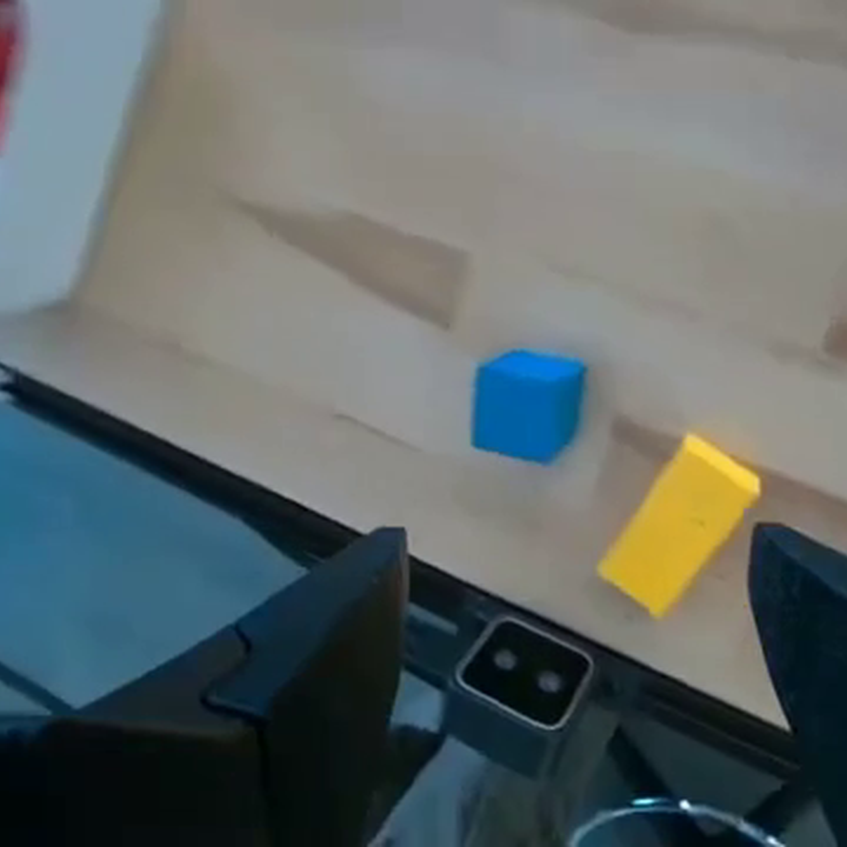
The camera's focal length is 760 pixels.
the small blue cube block seen at (528, 387) width, estimated: 1.5 inches.
the yellow block seen at (704, 490) distance from viewpoint: 10.1 inches.
the yellow block seen at (704, 490) width across: 1.2 inches.
